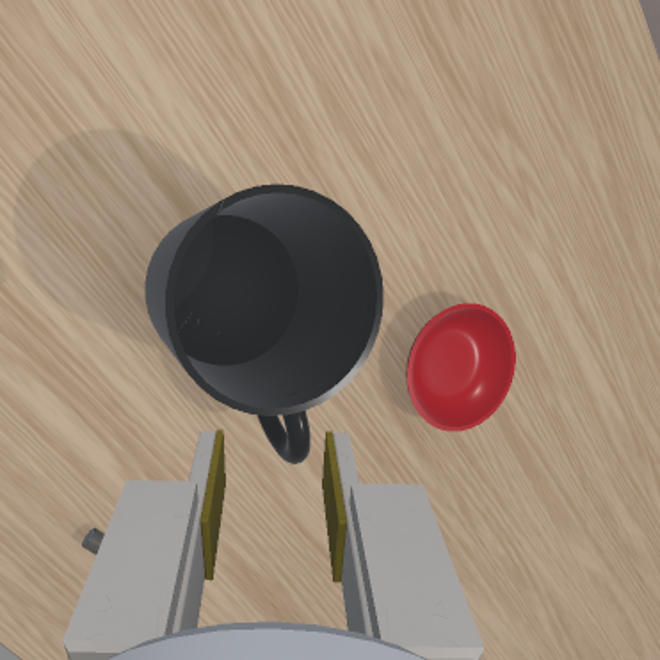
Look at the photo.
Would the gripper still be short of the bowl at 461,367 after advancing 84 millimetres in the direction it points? Yep.
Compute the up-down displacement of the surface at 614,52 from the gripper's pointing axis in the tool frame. Up by 109 millimetres.
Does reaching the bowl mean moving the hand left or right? Right.
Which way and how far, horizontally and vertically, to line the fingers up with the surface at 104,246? Left by 84 millimetres, then up by 17 millimetres.
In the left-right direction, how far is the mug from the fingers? Left by 3 millimetres.
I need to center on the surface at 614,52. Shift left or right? Right.
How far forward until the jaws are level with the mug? 149 millimetres.
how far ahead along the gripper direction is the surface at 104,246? 135 millimetres.
